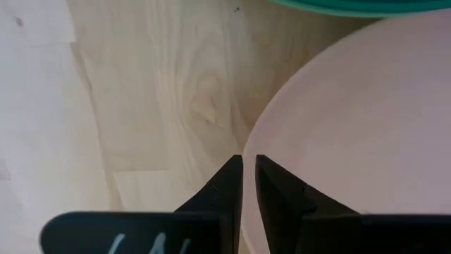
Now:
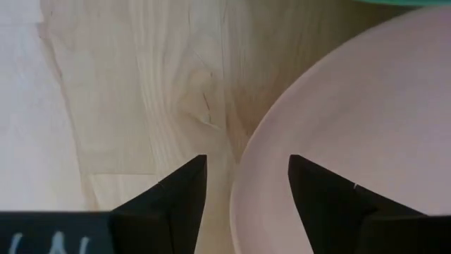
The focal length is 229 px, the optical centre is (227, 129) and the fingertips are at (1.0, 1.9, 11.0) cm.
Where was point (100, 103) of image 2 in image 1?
[123, 108]
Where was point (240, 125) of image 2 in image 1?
[243, 123]
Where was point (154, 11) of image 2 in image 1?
[167, 26]
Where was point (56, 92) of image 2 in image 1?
[85, 101]
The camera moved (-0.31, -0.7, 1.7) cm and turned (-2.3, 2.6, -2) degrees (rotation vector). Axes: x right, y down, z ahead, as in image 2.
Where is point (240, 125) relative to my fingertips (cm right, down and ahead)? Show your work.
In image 1: (243, 123)
Lens distortion: small
Without the rotation = (243, 123) rotated by (2.3, -2.6, 2) degrees = (233, 114)
Shift in y = 114 - 125 = -11 px
Pixels from centre = 114 - 129 = -15 px
Depth = (focal length * move down - pixels from centre * move ahead) / shift = (229 * (-0.7) - (-15) * 1.7) / (-11) = (-160.3 - (-25.5)) / (-11) = -134.8 / (-11) = 12.3 cm
Right of the camera = (x - centre x) * depth / focal length = (240 - 227) * 12.3 / 229 = 0.7 cm
Down from the camera = (y - centre y) * depth / focal length = (125 - 129) * 12.3 / 229 = -0.2 cm
From the fingertips = (right, down, depth) - fingertips = (0.7, -0.2, 12.3) - (1.0, 1.9, 11.0) = (-0.3, -2.1, 1.3) cm
Between the fingers? no
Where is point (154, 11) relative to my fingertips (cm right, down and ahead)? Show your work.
In image 1: (167, 26)
Lens distortion: small
Without the rotation = (167, 26) rotated by (2.3, -2.6, 2) degrees = (158, 11)
Shift in x = 158 - 154 = 4 px, too small to triangulate
Estimated depth ≈ 11.2 cm
Right of the camera = (x - centre x) * depth / focal length = (154 - 227) * 11.2 / 229 = -3.6 cm
Down from the camera = (y - centre y) * depth / focal length = (11 - 129) * 11.2 / 229 = -5.8 cm
From the fingertips = (right, down, depth) - fingertips = (-3.6, -5.8, 11.2) - (1.0, 1.9, 11.0) = (-4.6, -7.7, 0.2) cm
Between the fingers? no
